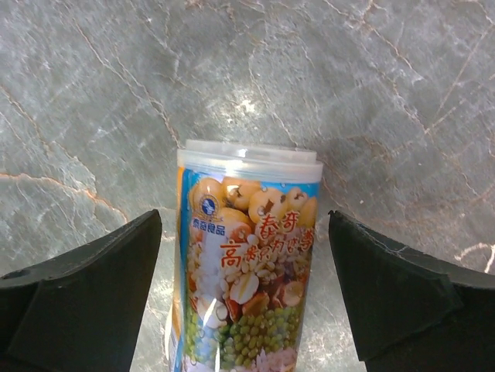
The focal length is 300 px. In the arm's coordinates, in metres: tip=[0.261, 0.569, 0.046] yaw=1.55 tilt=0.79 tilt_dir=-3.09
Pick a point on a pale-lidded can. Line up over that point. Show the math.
Pale-lidded can: at (248, 201)
Where the gripper would land: (243, 221)
Offset right in the image ~ 0.005 m
Offset up in the image ~ 0.016 m
Image right, in the arm's axes = (cos(yaw), sin(yaw)) = (cos(1.55), sin(1.55)) = (0.021, 1.000)
Image up, in the arm's axes = (-sin(yaw), cos(yaw)) = (-1.000, 0.021)
Move = offset right * image right + offset up * image up = 0.005 * (0.021, 1.000) + 0.016 * (-1.000, 0.021) = (-0.016, 0.005) m
Goal = tip + move = (0.261, 0.569) + (-0.016, 0.005) = (0.245, 0.574) m
Distance to move = sqrt((-0.016)**2 + 0.005**2) = 0.017 m
Lined up before moving (within 0.02 m)? 0.017 < 0.02, so yes
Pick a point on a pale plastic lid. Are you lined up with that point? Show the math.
Pale plastic lid: at (251, 162)
Where the gripper would land: (243, 221)
Offset right in the image ~ 0.006 m
Offset up in the image ~ 0.030 m
Image right, in the arm's axes = (cos(yaw), sin(yaw)) = (cos(1.55), sin(1.55)) = (0.021, 1.000)
Image up, in the arm's axes = (-sin(yaw), cos(yaw)) = (-1.000, 0.021)
Move = offset right * image right + offset up * image up = 0.006 * (0.021, 1.000) + 0.030 * (-1.000, 0.021) = (-0.030, 0.007) m
Goal = tip + move = (0.261, 0.569) + (-0.030, 0.007) = (0.231, 0.576) m
Distance to move = sqrt((-0.030)**2 + 0.007**2) = 0.031 m
Lined up (within 0.02 m)? 0.031 >= 0.02, so no
